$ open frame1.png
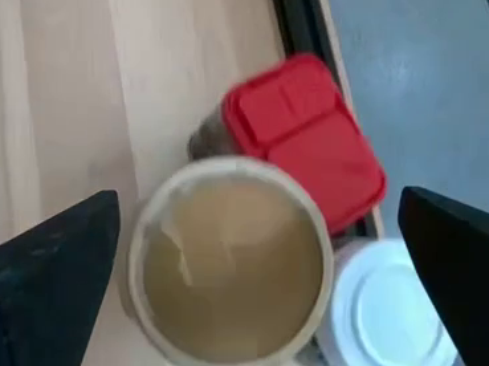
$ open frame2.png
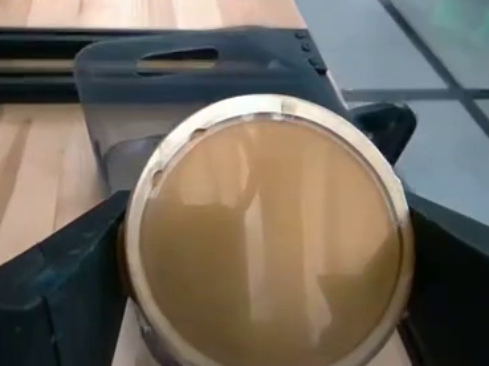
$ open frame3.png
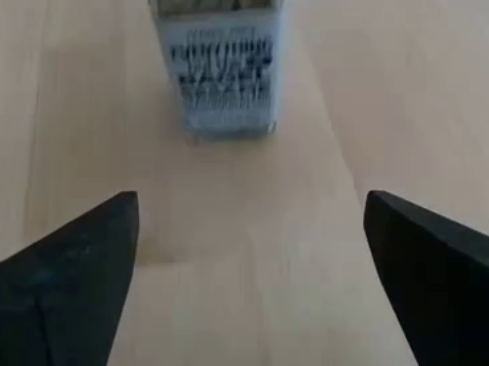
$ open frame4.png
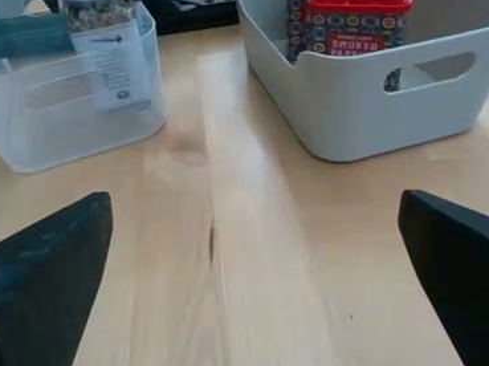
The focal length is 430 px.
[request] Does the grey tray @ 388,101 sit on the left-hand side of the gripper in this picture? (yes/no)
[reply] No.
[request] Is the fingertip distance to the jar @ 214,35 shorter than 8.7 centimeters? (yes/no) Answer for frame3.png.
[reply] Yes.
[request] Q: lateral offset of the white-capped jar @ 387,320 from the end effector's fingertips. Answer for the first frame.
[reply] Right by 4.1 centimeters.
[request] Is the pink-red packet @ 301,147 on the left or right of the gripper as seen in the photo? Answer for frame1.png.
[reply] Right.
